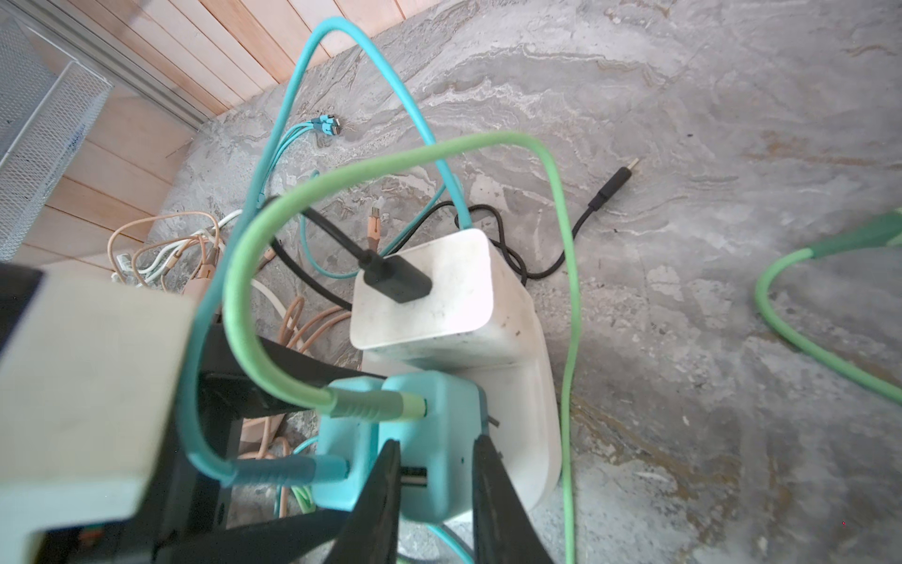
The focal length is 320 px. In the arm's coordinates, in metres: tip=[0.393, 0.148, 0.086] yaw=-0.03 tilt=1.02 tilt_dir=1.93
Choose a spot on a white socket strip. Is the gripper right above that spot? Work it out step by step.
White socket strip: pixel (532, 424)
Going straight down, the gripper lands at: (425, 455)
Gap right in the picture ≈ 0.023 m
Gap up in the picture ≈ 0.009 m
Picture right, in the arm's axes = (cos(yaw), sin(yaw)) = (cos(-0.03), sin(-0.03)) = (1.000, -0.030)
Picture up, in the arm's axes = (-sin(yaw), cos(yaw)) = (0.030, 1.000)
Move = gap right × picture right + gap up × picture up = 0.023 × (1.000, -0.030) + 0.009 × (0.030, 1.000) = (0.023, 0.008) m
New position = tip + move = (0.393, 0.148) + (0.023, 0.008) = (0.416, 0.156) m
Length of the move = √(0.023² + 0.008²) = 0.024 m
Lined up (within 0.02 m)? 0.024 ≥ 0.02, so no
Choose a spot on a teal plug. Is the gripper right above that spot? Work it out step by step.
Teal plug: pixel (449, 405)
Going straight down, the gripper lands at: (425, 455)
Gap right in the picture ≈ 0.008 m
Gap up in the picture ≈ 0.013 m
Picture right, in the arm's axes = (cos(yaw), sin(yaw)) = (cos(-0.03), sin(-0.03)) = (1.000, -0.030)
Picture up, in the arm's axes = (-sin(yaw), cos(yaw)) = (0.030, 1.000)
Move = gap right × picture right + gap up × picture up = 0.008 × (1.000, -0.030) + 0.013 × (0.030, 1.000) = (0.008, 0.013) m
New position = tip + move = (0.393, 0.148) + (0.008, 0.013) = (0.401, 0.161) m
Length of the move = √(0.008² + 0.013²) = 0.015 m
Lined up (within 0.02 m)? 0.015 < 0.02, so yes
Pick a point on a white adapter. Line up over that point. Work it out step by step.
White adapter: pixel (439, 297)
Going straight down, the gripper lands at: (425, 455)
Gap right in the picture ≈ 0.012 m
Gap up in the picture ≈ 0.041 m
Picture right, in the arm's axes = (cos(yaw), sin(yaw)) = (cos(-0.03), sin(-0.03)) = (1.000, -0.030)
Picture up, in the arm's axes = (-sin(yaw), cos(yaw)) = (0.030, 1.000)
Move = gap right × picture right + gap up × picture up = 0.012 × (1.000, -0.030) + 0.041 × (0.030, 1.000) = (0.013, 0.041) m
New position = tip + move = (0.393, 0.148) + (0.013, 0.041) = (0.406, 0.189) m
Length of the move = √(0.013² + 0.041²) = 0.043 m
Lined up to begin with (within 0.02 m)? 0.043 ≥ 0.02, so no
